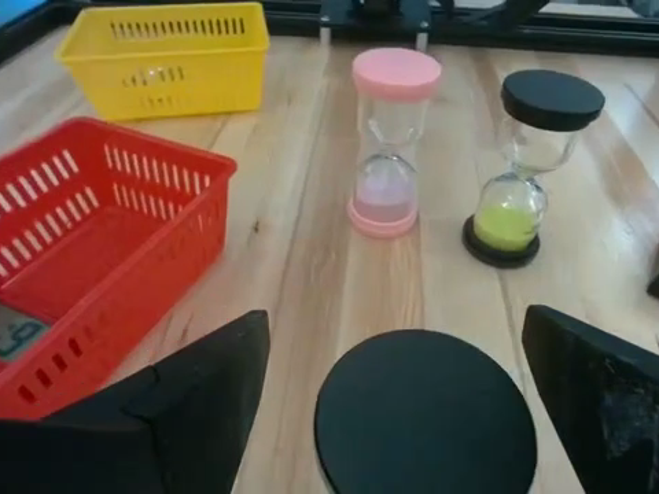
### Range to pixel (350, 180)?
Roughly 32 cm from the viewpoint.

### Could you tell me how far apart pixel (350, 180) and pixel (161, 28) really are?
Somewhere around 25 cm.

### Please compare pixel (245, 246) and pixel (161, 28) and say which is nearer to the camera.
Pixel (245, 246), I think.

